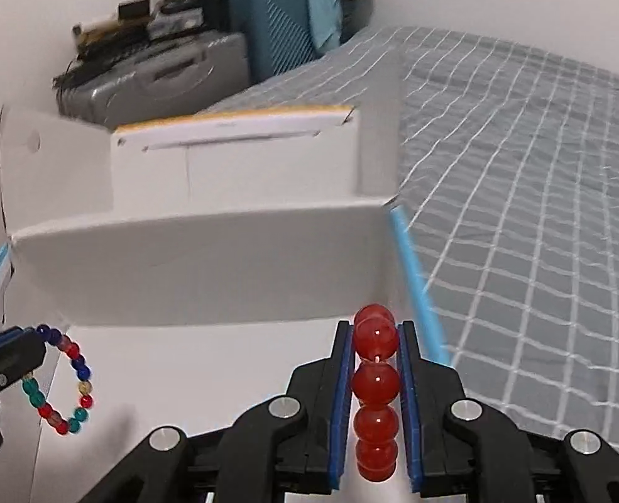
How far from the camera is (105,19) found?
0.705m

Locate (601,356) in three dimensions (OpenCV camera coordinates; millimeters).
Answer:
(260, 101, 270)

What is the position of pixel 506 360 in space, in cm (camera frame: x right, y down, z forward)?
(16.3, 9.5, 28.8)

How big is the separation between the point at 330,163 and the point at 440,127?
29.4cm

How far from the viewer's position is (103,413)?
28.3 centimetres

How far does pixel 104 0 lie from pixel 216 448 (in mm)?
1064

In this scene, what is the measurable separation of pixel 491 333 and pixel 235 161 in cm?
36.4

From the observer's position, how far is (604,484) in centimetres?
4.1

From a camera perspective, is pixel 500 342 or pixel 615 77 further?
pixel 615 77

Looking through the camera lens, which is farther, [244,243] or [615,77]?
[615,77]

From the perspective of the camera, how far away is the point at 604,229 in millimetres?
412

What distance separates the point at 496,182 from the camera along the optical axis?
20.24 inches

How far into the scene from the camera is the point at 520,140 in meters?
0.614

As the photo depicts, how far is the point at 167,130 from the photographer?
0.479 m

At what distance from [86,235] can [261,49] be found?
808 millimetres

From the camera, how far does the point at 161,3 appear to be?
0.809 m

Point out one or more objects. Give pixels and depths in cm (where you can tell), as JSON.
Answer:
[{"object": "grey checked cover", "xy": [589, 219], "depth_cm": 43.1}, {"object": "red bead bracelet", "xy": [375, 383]}, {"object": "box", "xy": [193, 257], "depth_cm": 29.1}]

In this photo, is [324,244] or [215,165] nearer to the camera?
[324,244]
